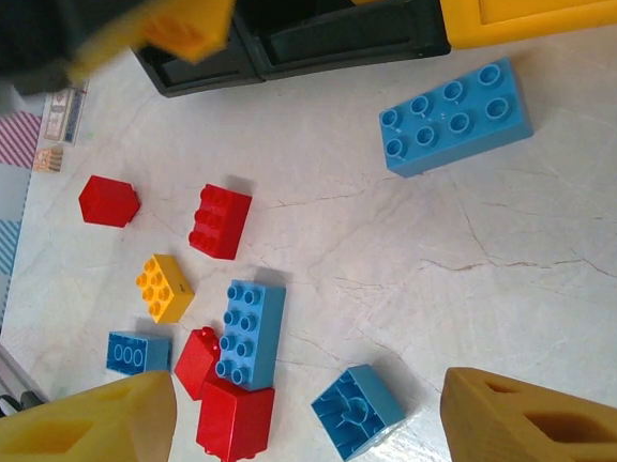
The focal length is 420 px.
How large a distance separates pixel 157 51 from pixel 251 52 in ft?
0.359

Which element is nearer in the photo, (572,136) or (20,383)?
(572,136)

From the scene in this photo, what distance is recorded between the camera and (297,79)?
0.287 metres

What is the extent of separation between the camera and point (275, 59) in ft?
0.819

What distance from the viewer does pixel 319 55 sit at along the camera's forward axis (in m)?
0.231

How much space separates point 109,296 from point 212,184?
0.181 meters

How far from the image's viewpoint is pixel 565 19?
15.6 cm

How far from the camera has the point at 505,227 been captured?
19.0 centimetres

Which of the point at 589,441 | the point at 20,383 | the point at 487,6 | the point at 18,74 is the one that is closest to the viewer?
the point at 589,441

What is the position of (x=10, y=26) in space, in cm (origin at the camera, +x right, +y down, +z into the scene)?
(-7.9, -5.5, 11.0)

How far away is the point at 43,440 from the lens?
0.068 metres

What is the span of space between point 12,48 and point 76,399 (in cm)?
9.4

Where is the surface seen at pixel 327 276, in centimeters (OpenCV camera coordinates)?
(1.1, 2.7, 24.9)

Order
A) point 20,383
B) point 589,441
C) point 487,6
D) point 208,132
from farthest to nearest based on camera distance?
1. point 20,383
2. point 208,132
3. point 487,6
4. point 589,441

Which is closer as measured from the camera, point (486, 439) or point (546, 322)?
point (486, 439)

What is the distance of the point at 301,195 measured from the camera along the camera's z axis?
10.63 inches

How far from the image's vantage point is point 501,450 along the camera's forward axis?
6.8cm

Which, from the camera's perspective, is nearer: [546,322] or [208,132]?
[546,322]

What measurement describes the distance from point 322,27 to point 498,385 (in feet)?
0.645

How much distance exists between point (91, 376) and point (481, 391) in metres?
0.440

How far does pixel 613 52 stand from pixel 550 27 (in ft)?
0.114

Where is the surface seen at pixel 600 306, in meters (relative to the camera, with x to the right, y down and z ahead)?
(0.113, 0.029, 0.164)

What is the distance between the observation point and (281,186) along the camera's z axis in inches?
11.16
